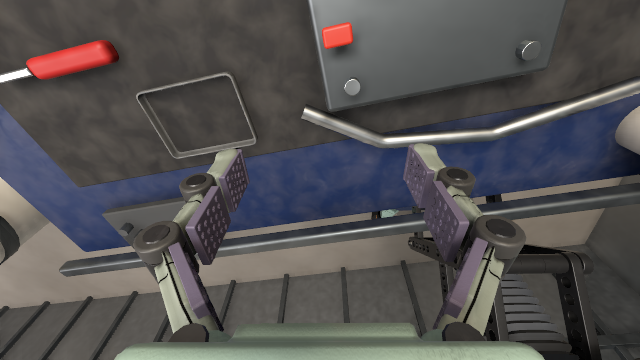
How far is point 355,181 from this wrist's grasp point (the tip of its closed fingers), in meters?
0.38

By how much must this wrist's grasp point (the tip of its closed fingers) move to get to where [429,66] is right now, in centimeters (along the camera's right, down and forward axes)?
(14.2, -14.5, 19.8)

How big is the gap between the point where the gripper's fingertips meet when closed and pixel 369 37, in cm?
25.6

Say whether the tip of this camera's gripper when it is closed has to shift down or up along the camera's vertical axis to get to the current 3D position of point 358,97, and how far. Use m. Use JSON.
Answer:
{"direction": "up", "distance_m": 0.112}

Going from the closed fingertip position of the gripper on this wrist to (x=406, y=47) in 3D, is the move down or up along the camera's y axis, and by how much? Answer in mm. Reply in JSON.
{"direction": "up", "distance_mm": 163}

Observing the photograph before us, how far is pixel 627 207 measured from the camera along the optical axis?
148.6 cm

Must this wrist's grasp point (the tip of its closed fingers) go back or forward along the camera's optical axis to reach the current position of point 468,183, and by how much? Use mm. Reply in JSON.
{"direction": "back", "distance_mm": 34}

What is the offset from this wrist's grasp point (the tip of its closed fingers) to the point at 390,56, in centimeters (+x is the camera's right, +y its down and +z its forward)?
(8.8, -15.5, 19.2)

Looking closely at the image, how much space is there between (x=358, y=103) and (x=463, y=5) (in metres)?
0.16

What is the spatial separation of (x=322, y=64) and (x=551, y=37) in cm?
28.5

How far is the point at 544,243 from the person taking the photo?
182.0 centimetres

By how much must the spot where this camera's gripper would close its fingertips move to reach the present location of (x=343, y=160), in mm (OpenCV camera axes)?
(41, -32, 342)

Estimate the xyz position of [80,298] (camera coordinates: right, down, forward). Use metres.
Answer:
(-2.178, 1.078, 2.332)

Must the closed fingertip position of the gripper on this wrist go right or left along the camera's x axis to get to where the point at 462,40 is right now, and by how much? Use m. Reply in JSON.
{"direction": "right", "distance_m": 0.175}

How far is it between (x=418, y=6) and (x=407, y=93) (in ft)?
0.33

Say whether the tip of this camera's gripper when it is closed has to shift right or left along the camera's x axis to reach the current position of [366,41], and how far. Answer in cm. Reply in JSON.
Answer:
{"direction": "right", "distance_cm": 5.6}

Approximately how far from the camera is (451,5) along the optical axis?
0.30 metres

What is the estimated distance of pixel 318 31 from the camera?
0.32m

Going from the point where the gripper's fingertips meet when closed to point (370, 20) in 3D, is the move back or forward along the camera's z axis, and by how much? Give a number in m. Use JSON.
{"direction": "forward", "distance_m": 0.169}

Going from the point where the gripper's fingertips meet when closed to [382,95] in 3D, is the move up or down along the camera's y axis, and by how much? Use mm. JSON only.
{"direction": "up", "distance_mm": 114}
